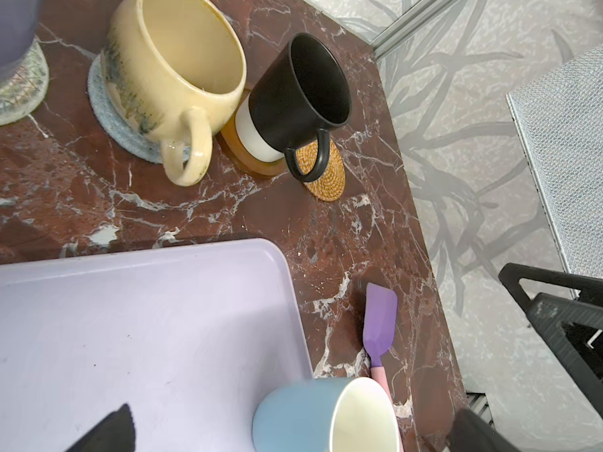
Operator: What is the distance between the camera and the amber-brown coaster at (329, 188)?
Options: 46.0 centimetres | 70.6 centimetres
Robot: 46.0 centimetres
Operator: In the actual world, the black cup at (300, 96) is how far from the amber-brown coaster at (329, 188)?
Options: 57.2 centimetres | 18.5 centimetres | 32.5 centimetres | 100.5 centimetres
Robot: 18.5 centimetres
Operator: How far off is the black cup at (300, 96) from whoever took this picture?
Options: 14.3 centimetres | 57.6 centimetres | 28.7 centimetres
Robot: 28.7 centimetres
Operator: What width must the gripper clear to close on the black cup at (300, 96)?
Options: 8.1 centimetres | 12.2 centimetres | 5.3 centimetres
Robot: 8.1 centimetres
